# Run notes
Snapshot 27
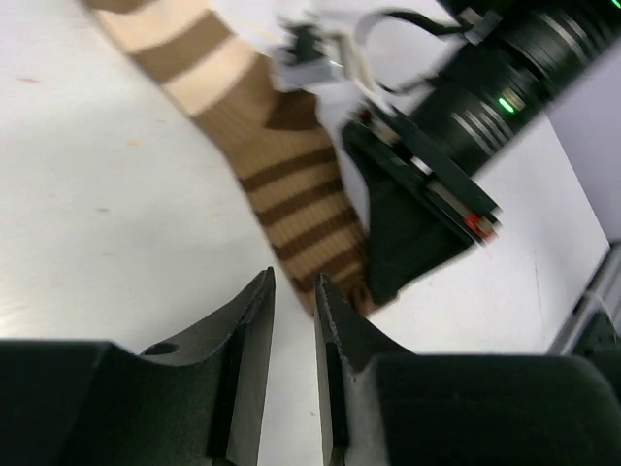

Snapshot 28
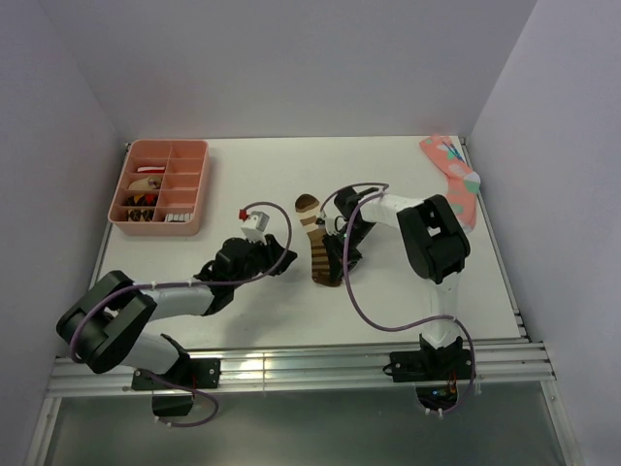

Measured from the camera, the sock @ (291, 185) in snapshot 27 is 25.7 cm away.
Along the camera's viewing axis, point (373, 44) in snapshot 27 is 36.4 cm out.
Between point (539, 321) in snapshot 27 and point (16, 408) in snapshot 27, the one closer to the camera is point (16, 408) in snapshot 27.
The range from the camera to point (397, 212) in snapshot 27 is 22.8 cm.
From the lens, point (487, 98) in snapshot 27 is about 19.0 cm away.
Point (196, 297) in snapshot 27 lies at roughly 20.9 cm from the camera.
